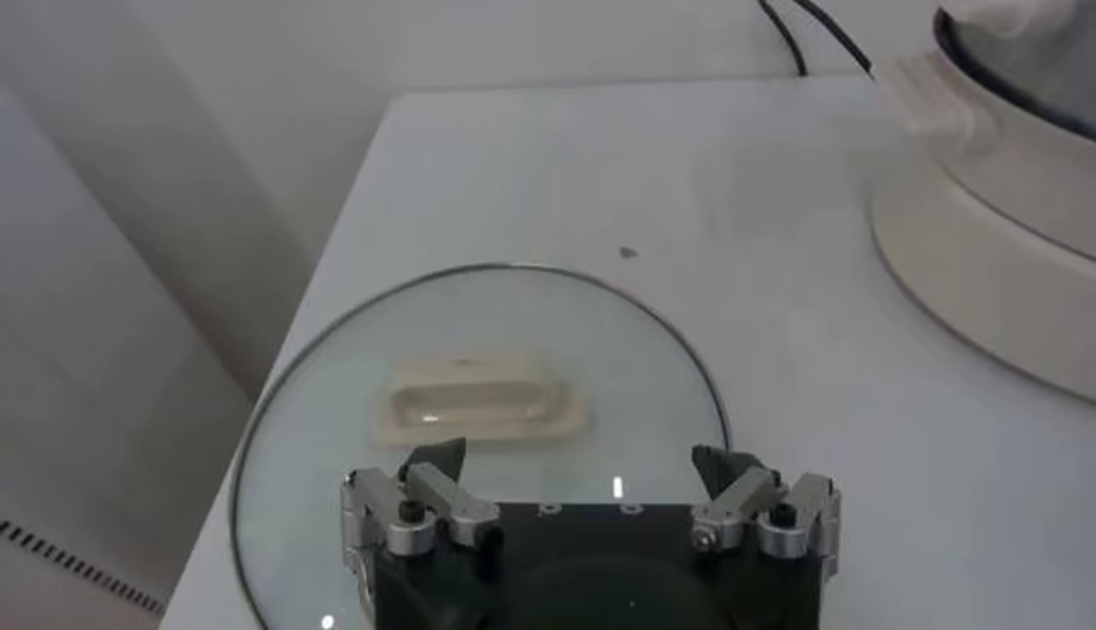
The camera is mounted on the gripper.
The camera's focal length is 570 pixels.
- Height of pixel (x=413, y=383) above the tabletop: 6.7 centimetres.
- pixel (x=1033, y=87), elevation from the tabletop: 15.4 centimetres.
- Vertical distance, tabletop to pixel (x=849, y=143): 0.0 centimetres.
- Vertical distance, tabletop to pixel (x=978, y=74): 14.8 centimetres.
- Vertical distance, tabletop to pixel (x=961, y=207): 8.1 centimetres.
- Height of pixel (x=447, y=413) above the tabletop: 4.2 centimetres.
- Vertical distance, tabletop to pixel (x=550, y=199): 0.0 centimetres.
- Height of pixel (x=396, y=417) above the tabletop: 4.3 centimetres.
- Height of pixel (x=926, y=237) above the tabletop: 4.9 centimetres.
